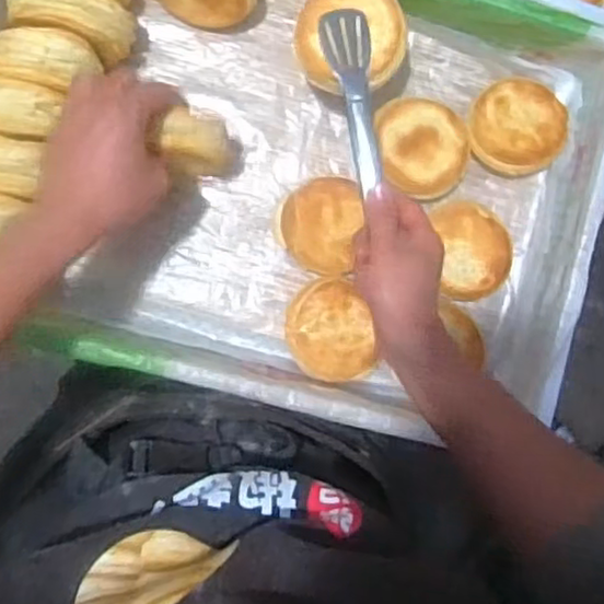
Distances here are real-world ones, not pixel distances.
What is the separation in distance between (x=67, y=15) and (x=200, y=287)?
0.277 meters

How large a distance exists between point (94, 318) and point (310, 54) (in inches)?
13.14

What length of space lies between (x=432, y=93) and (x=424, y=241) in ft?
0.719

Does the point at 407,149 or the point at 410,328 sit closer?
the point at 410,328

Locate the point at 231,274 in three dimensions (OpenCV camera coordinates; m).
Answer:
(-0.069, -0.029, 0.735)

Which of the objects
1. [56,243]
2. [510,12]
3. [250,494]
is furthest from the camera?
[510,12]

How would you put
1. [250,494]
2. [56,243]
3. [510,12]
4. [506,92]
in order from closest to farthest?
1. [250,494]
2. [56,243]
3. [510,12]
4. [506,92]

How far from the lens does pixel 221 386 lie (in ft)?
2.046

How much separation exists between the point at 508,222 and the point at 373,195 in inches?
8.23

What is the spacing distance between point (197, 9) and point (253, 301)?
0.950 ft

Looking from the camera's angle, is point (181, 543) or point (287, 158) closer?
point (181, 543)

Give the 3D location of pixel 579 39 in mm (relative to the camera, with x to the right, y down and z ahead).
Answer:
(263, -248, 642)

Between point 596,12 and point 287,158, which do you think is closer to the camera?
point 596,12

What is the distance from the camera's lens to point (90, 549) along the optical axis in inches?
15.62

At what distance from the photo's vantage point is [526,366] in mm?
677

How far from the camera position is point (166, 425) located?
544 millimetres

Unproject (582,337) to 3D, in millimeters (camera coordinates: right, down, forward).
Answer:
(653, 83, 1632)

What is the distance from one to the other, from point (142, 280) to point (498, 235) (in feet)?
1.172

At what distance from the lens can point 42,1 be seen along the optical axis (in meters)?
0.625

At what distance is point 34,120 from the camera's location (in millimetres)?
627

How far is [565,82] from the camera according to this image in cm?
72.0

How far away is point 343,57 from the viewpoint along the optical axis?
60.9 centimetres

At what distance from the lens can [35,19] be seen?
24.70 inches
